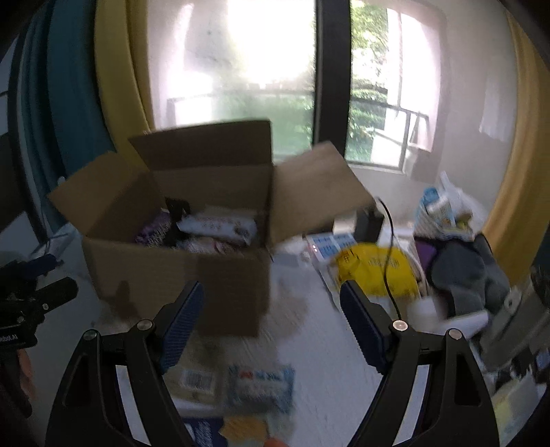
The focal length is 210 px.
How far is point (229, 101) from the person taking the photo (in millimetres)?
418

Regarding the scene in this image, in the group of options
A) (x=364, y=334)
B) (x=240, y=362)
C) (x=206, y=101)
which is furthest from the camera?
(x=206, y=101)

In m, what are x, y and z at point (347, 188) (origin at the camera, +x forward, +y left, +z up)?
(0.223, -0.085, 0.041)

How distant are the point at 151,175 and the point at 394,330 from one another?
0.470 meters

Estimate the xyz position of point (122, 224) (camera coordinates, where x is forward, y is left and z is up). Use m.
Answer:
(0.307, 0.263, 0.002)

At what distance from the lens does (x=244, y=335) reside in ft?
0.756

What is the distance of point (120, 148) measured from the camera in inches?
13.62

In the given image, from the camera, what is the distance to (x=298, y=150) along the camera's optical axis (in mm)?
477

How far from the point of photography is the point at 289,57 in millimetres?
354

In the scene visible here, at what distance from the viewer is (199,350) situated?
0.675 ft

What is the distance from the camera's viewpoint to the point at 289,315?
280 millimetres

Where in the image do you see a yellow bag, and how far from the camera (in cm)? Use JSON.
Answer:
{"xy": [378, 272], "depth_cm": 26.0}

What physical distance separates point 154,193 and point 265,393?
1.391ft

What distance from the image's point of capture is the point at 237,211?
1.251ft

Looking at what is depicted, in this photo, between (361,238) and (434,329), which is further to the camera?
(361,238)

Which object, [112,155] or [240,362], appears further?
[112,155]

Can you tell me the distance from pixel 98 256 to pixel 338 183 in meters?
0.321

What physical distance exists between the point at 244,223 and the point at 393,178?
392mm
